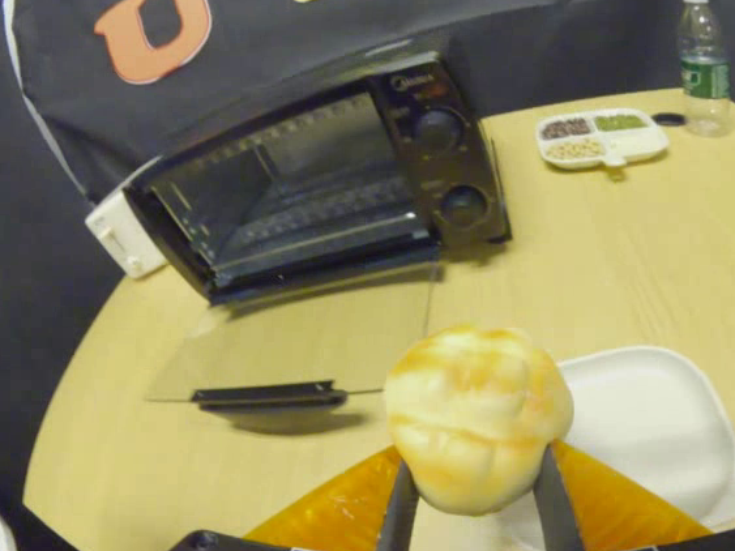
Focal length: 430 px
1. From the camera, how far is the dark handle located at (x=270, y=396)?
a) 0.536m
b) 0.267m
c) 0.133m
b)
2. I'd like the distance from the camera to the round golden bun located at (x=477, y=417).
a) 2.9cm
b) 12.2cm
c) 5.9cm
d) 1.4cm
b)
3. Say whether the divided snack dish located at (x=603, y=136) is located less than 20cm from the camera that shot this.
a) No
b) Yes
a)
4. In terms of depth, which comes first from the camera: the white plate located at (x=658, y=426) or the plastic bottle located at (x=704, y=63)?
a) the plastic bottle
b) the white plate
b)
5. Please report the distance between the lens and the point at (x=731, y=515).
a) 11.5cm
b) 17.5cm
a)
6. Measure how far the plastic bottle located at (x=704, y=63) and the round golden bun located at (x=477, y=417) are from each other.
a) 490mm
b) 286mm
a)
